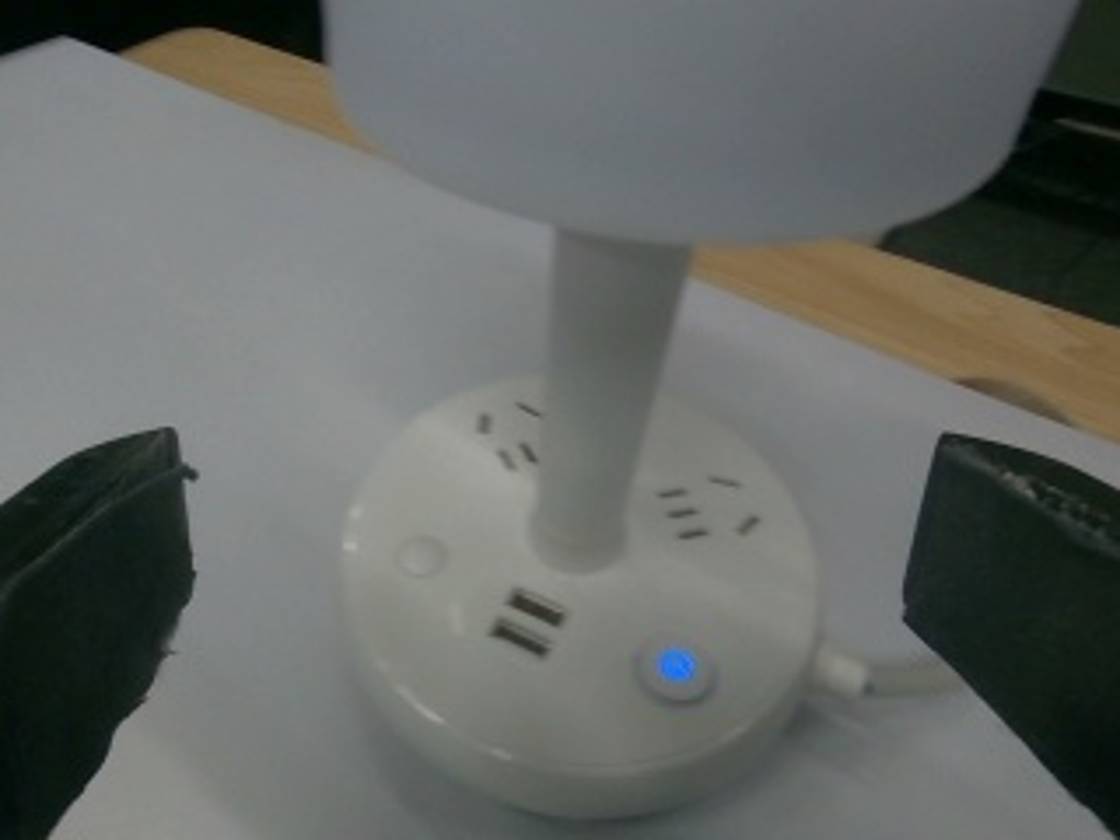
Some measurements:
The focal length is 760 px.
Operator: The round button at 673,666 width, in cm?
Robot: My estimate is 1.6cm.
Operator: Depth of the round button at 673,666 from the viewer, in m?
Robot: About 0.162m from the camera.
